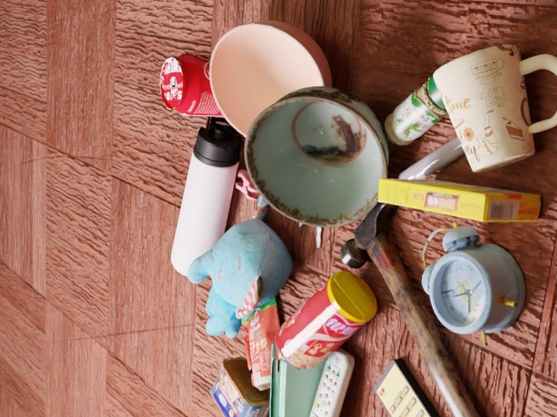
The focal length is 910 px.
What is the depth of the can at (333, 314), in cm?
107.6
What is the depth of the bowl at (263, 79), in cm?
108.3
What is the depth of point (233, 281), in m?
1.145
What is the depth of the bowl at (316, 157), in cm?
101.2
